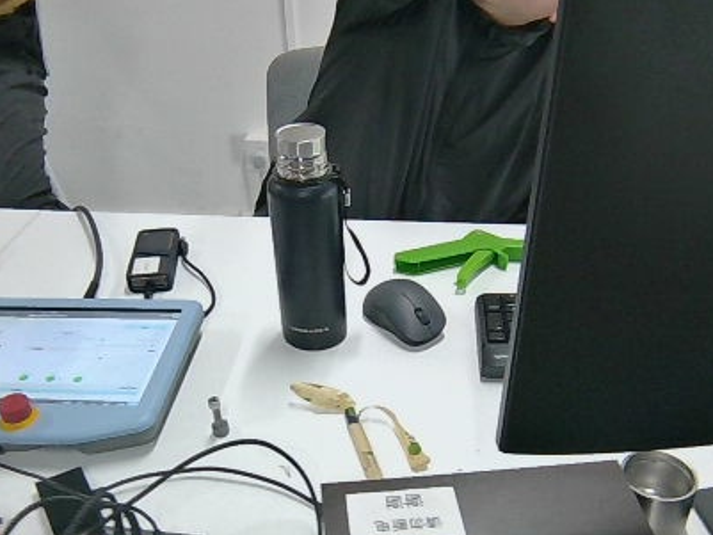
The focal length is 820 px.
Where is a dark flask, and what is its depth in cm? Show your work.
Location: (304, 185)
Opposite edges: (304, 123), (308, 349)
Apparent size = √((308 − 304)² + (349 − 123)²) = 226 px
Actual size ≈ 22.9 cm
Depth = focal length × actual size ÷ apparent size = 820 × 22.9 ÷ 226 = 83.1 cm
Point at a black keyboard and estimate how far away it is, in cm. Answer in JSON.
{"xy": [498, 304], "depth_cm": 88.7}
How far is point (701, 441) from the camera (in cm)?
53.5
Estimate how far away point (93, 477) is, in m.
0.729
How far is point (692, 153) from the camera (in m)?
0.399
